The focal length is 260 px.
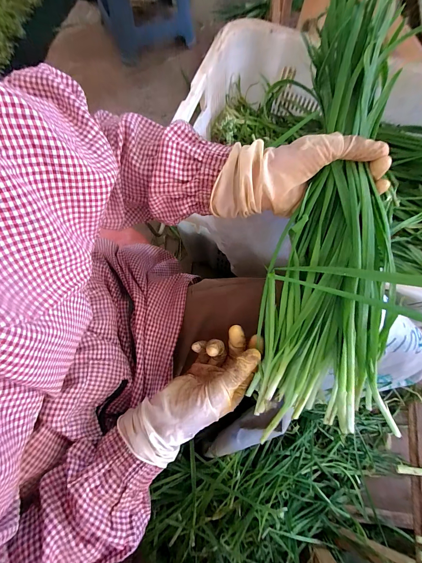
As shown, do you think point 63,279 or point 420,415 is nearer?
point 63,279

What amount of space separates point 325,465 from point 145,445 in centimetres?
46.6

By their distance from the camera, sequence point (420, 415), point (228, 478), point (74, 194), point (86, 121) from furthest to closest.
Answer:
1. point (228, 478)
2. point (420, 415)
3. point (86, 121)
4. point (74, 194)

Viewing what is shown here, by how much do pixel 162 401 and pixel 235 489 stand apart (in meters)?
0.314

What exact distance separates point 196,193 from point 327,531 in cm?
63.9

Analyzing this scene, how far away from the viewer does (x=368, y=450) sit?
599mm

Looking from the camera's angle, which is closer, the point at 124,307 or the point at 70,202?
the point at 70,202

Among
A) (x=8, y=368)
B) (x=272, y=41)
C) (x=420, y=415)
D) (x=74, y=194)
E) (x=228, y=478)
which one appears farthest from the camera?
(x=272, y=41)

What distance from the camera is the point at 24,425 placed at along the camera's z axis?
0.613ft

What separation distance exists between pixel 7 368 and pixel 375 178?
326 mm

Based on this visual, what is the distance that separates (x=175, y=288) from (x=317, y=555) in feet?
1.750

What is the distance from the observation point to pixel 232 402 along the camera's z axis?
0.260 metres

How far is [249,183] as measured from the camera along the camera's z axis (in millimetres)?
226

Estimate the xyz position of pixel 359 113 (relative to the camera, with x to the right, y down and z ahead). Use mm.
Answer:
(137, -155, 239)

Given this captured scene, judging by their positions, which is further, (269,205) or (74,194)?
(269,205)

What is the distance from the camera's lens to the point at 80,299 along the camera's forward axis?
22.1 centimetres

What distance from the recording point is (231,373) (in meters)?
0.247

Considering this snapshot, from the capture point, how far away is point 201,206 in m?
0.259

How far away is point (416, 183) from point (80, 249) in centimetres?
64.7

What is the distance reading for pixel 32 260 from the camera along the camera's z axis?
17.3cm

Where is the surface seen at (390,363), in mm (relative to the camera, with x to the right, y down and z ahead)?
(257, 118, 368)

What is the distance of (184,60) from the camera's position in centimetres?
107.2

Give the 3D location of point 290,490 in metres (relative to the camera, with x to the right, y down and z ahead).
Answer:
(0.149, 0.394, 0.479)
